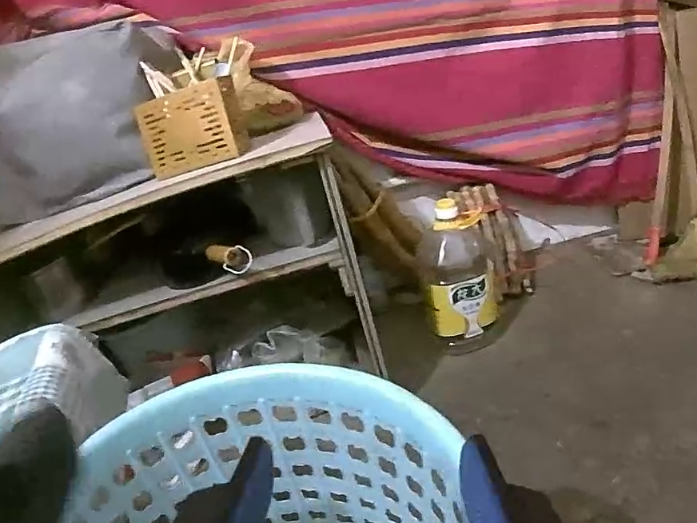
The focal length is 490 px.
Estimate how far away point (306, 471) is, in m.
0.316
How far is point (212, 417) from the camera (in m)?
0.295
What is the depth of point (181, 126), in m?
0.680
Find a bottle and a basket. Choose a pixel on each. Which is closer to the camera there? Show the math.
Bottle: pixel (460, 295), depth ≈ 100.5 cm
Basket: pixel (189, 129), depth ≈ 68.2 cm
Depths: 68.2 < 100.5
Closer to the camera: basket
